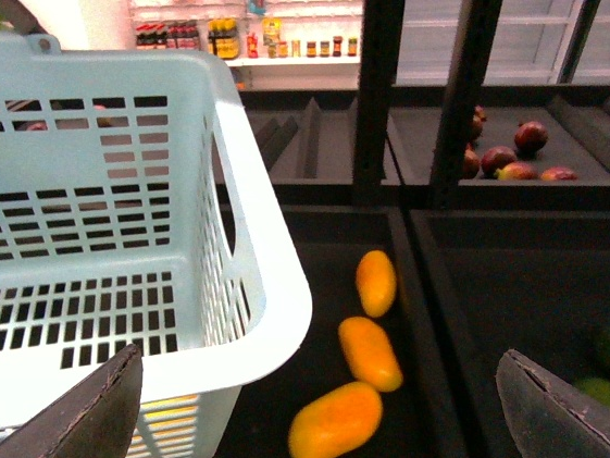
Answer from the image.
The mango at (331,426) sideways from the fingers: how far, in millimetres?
Right 40 millimetres.

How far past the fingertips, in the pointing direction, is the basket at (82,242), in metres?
~0.282 metres.

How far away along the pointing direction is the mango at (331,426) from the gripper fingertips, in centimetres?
~23.1 centimetres.

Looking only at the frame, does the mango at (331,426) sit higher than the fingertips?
No.

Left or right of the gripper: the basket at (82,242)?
Left.

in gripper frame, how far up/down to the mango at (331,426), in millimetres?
Down 301 millimetres.

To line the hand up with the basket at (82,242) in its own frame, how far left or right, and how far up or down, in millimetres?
Left 197 millimetres, then down 111 millimetres.

